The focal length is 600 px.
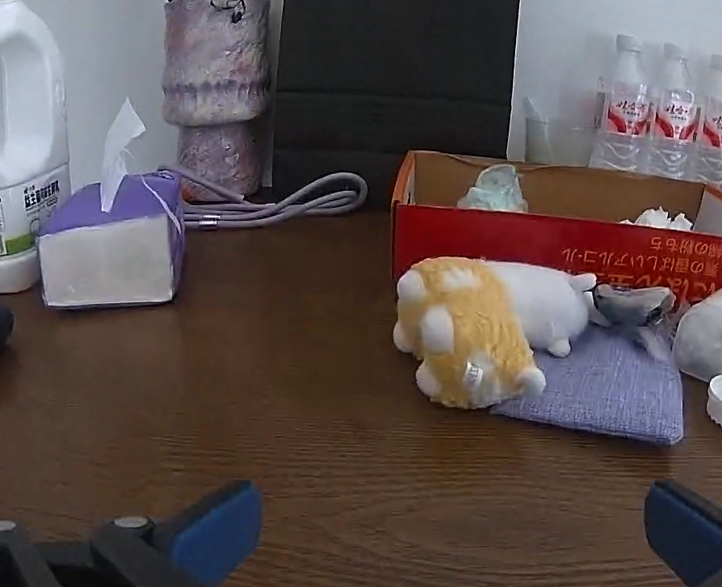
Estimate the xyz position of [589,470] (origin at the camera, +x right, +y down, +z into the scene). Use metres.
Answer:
(0.103, 0.081, 0.253)

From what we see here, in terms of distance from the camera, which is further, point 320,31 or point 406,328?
point 320,31

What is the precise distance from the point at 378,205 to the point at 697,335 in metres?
0.401

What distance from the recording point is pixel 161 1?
0.695m

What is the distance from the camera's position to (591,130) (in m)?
0.655

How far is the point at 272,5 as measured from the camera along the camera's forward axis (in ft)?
2.174

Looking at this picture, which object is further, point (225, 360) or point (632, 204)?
point (632, 204)

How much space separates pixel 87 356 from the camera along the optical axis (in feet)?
1.145

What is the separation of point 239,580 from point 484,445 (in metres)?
0.132

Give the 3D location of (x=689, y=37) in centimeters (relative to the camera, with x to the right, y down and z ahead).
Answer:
(39.8, -33.3, 63.1)

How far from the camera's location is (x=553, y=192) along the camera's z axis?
1.947ft

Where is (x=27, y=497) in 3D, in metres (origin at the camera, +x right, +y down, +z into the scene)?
(-0.155, 0.087, 0.232)

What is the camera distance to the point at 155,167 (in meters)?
0.778

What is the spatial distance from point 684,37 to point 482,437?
0.631 meters

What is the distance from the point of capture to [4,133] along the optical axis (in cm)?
43.1

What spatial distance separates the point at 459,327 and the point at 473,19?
16.61 inches

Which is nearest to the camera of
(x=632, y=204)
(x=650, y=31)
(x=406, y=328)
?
(x=406, y=328)

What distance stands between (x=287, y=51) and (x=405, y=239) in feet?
1.068

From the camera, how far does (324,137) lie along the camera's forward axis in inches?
25.22

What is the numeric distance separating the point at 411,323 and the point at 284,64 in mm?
410

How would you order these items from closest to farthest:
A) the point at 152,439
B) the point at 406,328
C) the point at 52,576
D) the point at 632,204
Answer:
the point at 52,576
the point at 152,439
the point at 406,328
the point at 632,204

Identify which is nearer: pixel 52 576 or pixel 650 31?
pixel 52 576

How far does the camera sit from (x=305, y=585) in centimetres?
19.7
